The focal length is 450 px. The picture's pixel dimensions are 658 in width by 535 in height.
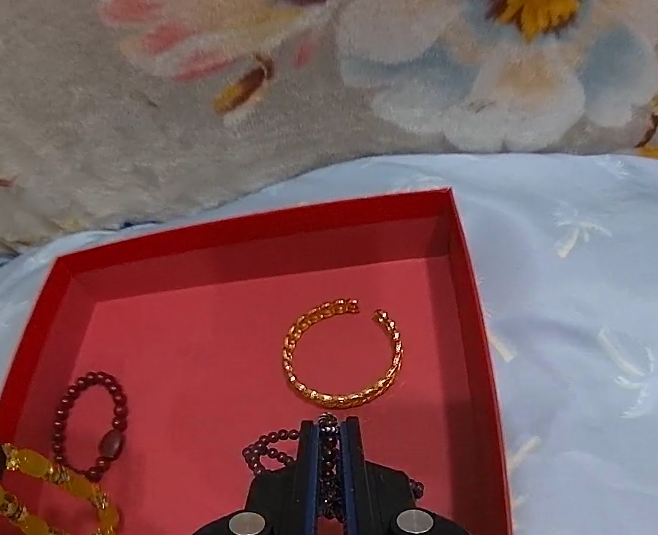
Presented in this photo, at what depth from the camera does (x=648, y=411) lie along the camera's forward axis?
0.17 metres

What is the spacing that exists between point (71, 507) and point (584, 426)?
0.26 m

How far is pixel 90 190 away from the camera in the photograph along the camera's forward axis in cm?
36.8

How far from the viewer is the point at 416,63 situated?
0.27 m

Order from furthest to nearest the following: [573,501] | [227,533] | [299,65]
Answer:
[299,65], [573,501], [227,533]

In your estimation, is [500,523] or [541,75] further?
[541,75]

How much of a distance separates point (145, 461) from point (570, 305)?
231 millimetres

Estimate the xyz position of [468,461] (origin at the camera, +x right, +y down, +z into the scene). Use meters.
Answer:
(0.059, 0.080, 0.171)

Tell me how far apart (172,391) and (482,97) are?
0.882ft

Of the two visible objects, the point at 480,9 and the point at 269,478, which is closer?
the point at 269,478

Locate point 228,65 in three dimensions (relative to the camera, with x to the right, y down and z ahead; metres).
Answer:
(-0.066, -0.136, 0.275)

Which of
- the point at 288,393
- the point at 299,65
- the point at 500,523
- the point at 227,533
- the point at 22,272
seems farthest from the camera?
the point at 22,272

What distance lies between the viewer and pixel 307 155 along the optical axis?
13.38 inches

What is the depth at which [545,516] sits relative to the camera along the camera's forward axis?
0.494 ft

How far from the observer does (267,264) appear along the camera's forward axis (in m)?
0.26

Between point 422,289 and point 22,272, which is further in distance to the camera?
point 22,272

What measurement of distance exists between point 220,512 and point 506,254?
194 mm

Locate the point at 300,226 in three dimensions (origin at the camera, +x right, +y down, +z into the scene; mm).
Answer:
(-15, -21, 233)

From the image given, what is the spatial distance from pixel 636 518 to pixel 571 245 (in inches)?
5.70

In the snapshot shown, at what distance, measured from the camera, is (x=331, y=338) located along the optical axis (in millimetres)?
226

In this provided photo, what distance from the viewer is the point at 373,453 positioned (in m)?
0.18

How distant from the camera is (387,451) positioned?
0.18 meters

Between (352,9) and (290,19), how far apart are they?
0.04m
